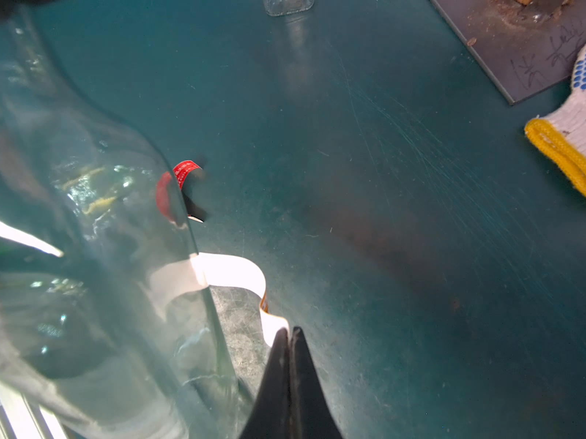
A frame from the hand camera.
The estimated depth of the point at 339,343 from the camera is 19.6 centimeters.
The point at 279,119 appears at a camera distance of 23.5 centimeters.
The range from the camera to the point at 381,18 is 23.5 centimeters.
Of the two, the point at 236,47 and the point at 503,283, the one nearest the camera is the point at 503,283.
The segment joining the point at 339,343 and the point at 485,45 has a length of 26.6 centimeters.
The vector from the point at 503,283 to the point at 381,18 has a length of 24.2 centimeters.
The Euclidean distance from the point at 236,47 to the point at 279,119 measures 10.0 centimeters.
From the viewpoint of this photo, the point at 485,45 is 21.3 centimeters away.
